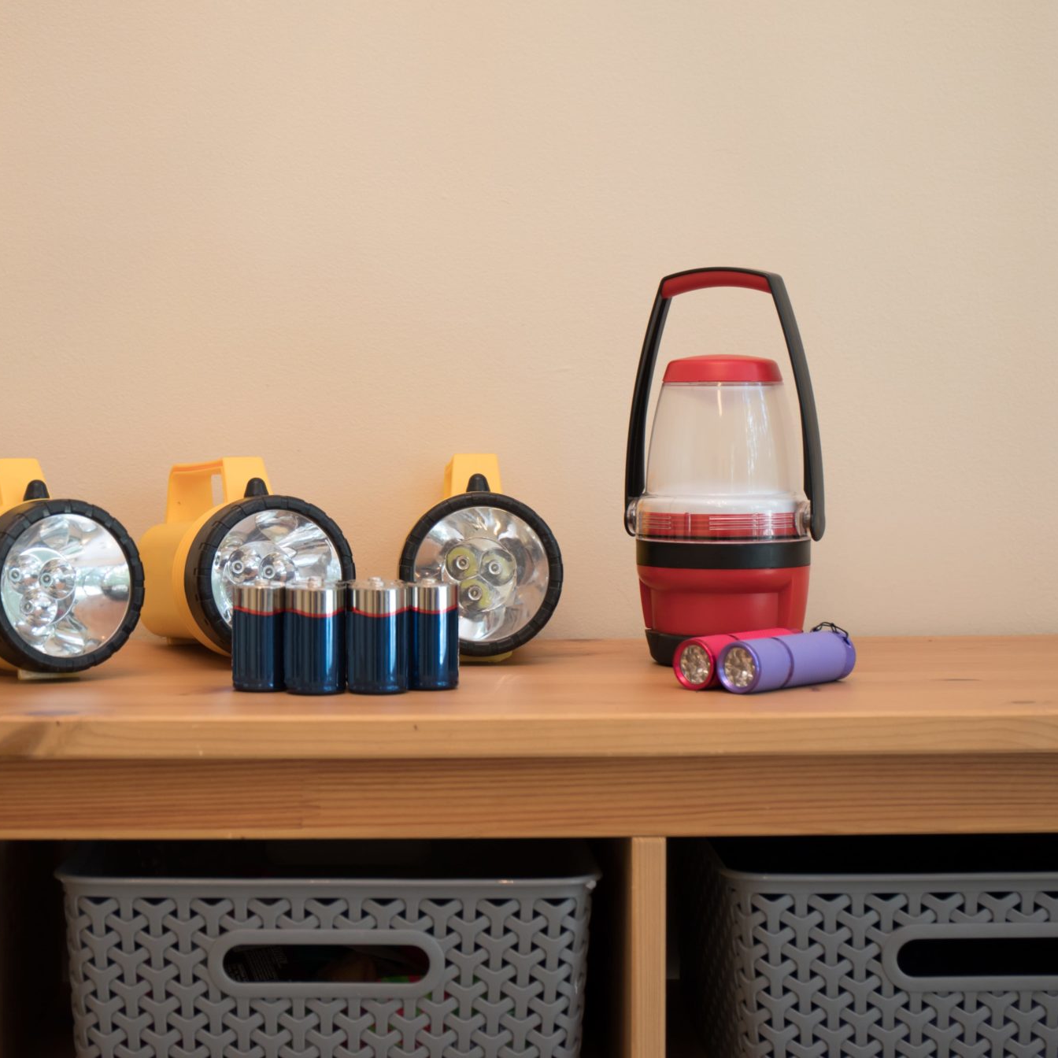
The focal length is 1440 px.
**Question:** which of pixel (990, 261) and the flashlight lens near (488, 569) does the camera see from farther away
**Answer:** Pixel (990, 261).

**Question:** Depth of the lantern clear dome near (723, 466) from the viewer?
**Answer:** About 90.1 centimetres.

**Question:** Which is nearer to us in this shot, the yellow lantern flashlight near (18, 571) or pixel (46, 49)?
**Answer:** The yellow lantern flashlight near (18, 571).

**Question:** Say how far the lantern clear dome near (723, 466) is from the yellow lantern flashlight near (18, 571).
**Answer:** About 42.5 centimetres.

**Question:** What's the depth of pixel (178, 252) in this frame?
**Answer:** About 101.6 centimetres.

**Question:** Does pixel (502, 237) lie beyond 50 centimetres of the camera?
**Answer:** Yep.

